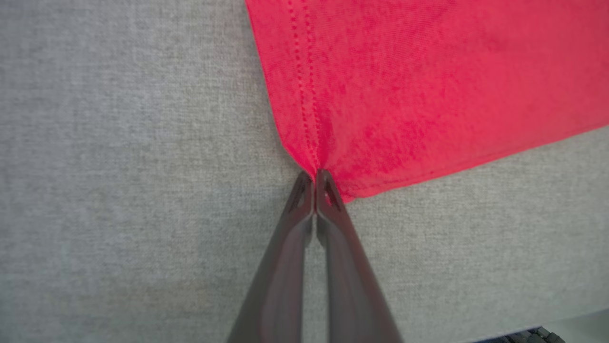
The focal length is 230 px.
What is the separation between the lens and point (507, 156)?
0.103 meters

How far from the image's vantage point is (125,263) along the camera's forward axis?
0.288 feet

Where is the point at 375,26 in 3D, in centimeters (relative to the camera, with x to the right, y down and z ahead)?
(2.9, -5.5, 9.3)

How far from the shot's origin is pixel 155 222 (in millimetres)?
88

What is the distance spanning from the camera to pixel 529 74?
10.1cm

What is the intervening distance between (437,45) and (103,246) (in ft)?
0.512

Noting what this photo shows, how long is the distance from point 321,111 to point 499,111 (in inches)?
3.13

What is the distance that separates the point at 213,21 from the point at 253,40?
0.017m

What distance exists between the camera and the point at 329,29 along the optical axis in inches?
3.59

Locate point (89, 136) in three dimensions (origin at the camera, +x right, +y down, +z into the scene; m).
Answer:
(-0.080, -0.010, 0.083)

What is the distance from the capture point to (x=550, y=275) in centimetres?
11.6

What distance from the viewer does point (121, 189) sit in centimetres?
8.5

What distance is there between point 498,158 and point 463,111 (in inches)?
1.10

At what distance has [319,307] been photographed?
101 mm

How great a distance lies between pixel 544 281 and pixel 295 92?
16.2 cm

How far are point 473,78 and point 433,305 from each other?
0.106 m

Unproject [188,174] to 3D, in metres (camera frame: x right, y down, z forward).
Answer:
(-0.044, 0.004, 0.088)

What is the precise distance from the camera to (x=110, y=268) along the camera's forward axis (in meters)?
0.087
